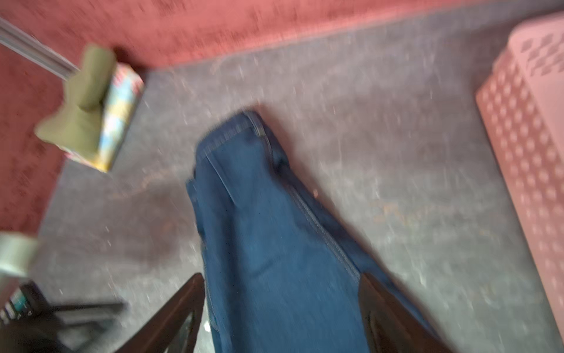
Is the pink perforated basket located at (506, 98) right of the gripper or left of it? Answer: Right
depth of the denim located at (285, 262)
Use cm. A rough figure will do. Answer: About 26 cm
The pink perforated basket relative to the end effector axis, up/down, as seen from the wrist camera in cm? A rough figure will do. Answer: Up 6 cm
would 7 cm of forward travel leave the gripper short of the pink perforated basket
Answer yes or no. Answer: Yes
